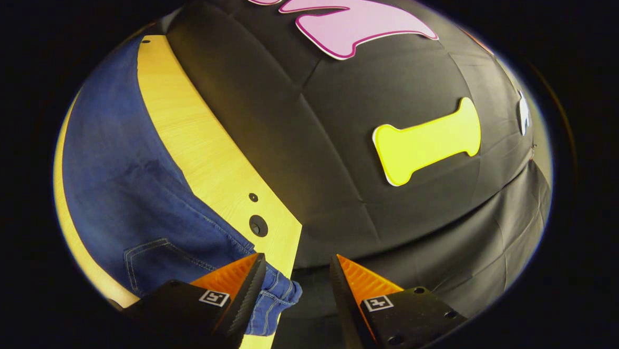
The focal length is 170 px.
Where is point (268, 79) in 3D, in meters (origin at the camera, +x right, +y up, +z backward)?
(-0.082, 0.226, -0.291)

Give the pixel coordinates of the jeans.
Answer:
(121, 180)

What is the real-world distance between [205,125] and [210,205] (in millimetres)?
238

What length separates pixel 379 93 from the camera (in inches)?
10.69

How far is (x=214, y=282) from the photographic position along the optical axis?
73 millimetres

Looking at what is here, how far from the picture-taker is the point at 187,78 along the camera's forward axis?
325 millimetres

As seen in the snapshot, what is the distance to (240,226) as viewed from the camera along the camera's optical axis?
296 millimetres

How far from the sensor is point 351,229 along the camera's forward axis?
0.48 meters

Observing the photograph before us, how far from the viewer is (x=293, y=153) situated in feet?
1.25

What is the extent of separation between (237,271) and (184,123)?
36.1 centimetres

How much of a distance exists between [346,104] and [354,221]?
0.35 m

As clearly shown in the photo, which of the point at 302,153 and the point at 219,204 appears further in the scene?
the point at 302,153

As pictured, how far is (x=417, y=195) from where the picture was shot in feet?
1.22

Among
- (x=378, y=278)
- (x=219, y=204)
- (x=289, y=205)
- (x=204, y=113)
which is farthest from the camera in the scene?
(x=289, y=205)

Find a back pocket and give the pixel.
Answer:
(157,256)

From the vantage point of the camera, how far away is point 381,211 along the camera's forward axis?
41.9 cm

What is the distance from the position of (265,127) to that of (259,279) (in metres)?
0.34

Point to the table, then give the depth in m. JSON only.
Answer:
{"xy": [199, 143], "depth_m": 0.305}

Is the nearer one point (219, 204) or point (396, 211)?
point (219, 204)

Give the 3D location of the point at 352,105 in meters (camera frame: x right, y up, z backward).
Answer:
(0.084, 0.154, -0.296)
